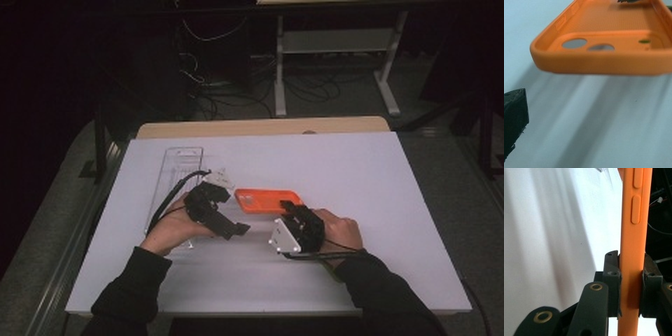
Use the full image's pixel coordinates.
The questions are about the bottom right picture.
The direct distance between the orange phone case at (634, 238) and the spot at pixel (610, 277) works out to 2.3 cm.
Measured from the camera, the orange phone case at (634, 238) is 7.5 cm away.
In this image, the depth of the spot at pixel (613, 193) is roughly 34.9 cm.
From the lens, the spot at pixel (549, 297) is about 15.0 cm away.
